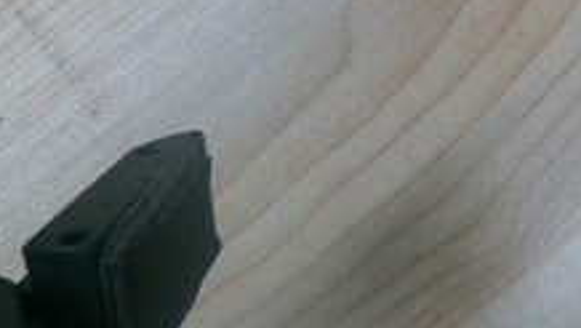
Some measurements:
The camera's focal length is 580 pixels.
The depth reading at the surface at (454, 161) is 146 millimetres.
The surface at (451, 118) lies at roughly 148 millimetres from the camera.
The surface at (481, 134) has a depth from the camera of 146 millimetres.
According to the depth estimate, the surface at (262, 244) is 152 millimetres from the camera.
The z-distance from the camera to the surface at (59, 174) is 161 millimetres.
